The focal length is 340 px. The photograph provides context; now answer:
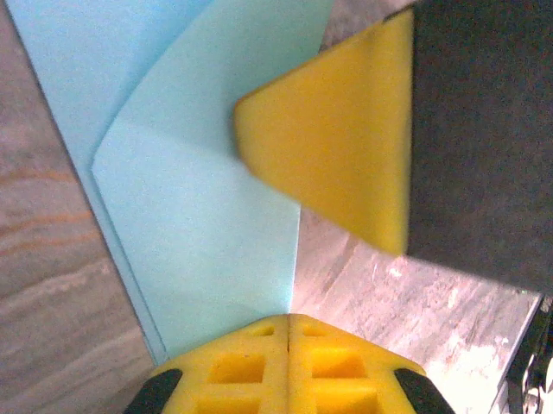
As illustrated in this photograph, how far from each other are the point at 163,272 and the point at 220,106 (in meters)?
0.04

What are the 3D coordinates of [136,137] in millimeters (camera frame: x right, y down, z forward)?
(-27, -13, 63)

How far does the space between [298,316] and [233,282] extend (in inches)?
0.77

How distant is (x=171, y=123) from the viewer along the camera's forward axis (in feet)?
0.22

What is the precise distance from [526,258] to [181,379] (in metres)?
0.06

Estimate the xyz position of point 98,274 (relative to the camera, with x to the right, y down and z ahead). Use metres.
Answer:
(-0.034, 0.013, 0.063)

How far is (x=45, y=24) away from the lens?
0.05 meters

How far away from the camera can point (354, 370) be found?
7.0 cm

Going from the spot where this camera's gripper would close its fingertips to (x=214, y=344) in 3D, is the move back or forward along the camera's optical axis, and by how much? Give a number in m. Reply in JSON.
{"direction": "back", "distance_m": 0.019}

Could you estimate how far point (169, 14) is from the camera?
64mm

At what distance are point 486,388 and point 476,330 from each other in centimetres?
6.5

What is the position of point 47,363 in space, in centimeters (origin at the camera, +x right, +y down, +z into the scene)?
(-4.1, 2.7, 5.9)

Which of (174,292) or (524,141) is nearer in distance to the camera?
(524,141)

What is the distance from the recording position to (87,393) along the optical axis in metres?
0.06

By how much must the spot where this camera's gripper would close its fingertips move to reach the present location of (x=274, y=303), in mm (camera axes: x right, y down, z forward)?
(-3, -9, -1)

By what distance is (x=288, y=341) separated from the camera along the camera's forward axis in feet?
0.24

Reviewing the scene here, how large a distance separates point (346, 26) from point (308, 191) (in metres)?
0.06

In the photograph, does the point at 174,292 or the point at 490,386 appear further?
the point at 490,386

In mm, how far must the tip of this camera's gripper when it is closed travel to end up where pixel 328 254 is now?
27

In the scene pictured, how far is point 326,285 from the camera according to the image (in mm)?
105

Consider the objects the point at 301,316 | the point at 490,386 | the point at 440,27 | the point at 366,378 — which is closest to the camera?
the point at 440,27

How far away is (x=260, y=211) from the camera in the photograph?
85 millimetres

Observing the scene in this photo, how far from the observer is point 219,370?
0.230ft

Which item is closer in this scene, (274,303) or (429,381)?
(429,381)

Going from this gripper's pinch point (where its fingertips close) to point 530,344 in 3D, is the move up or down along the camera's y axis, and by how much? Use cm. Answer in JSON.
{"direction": "down", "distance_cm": 7.9}

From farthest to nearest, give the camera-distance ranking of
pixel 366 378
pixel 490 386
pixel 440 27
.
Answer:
pixel 490 386
pixel 366 378
pixel 440 27
